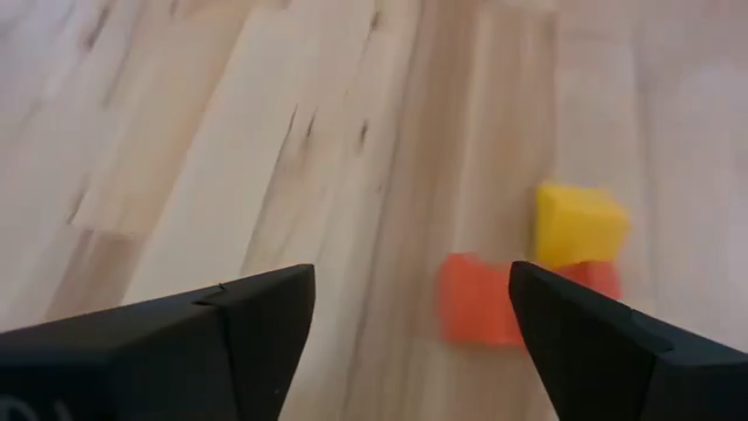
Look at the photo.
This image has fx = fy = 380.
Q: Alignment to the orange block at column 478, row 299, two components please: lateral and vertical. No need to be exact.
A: Right: 29 mm, then down: 26 mm
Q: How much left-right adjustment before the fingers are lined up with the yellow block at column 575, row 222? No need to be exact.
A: Right: 71 mm
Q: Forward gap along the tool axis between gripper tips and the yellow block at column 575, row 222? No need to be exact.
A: 47 mm
